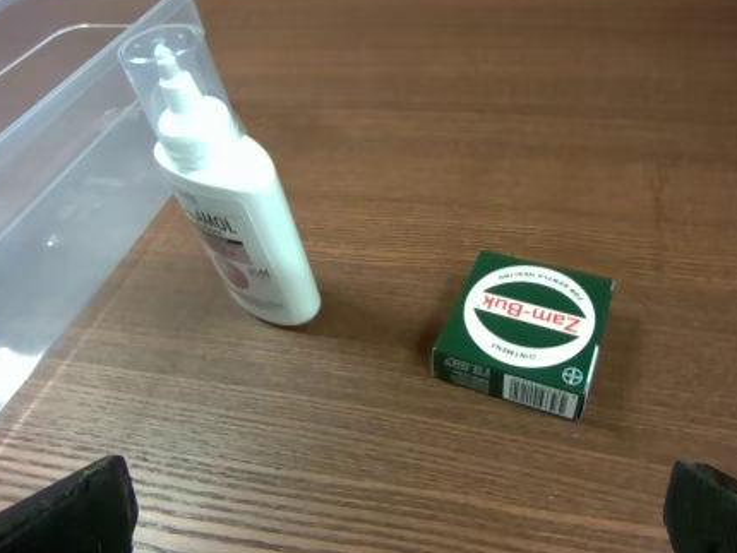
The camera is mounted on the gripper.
How far is the bottle displaced vertically from the end effector's aim, in the end effector frame (inches)? Round it.
1 up
Does the ray from the fingers go within 1.2in of the green Zam-Buk box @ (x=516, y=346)? Reply YES or NO.
NO
What's the lateral misalignment of the bottle relative to the jaws (inches)? Round it.
3 to the left
How far do I need to slide sideways to line up with the container @ (x=21, y=190) (inches)? Round it.
7 to the left
